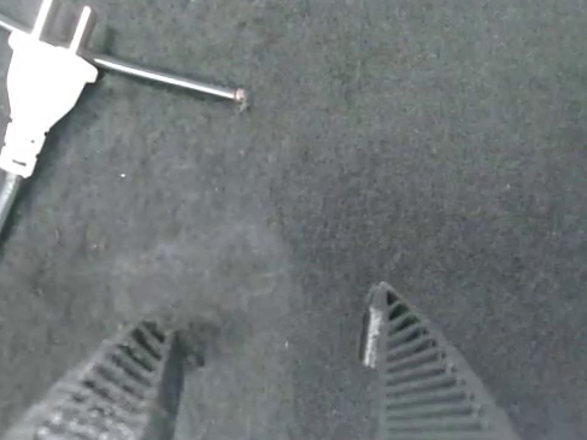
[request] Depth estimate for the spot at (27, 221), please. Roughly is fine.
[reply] 16 cm
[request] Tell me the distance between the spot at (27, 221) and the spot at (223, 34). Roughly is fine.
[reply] 8 cm
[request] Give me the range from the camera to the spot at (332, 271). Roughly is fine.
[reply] 16 cm
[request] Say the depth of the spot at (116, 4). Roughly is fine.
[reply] 17 cm
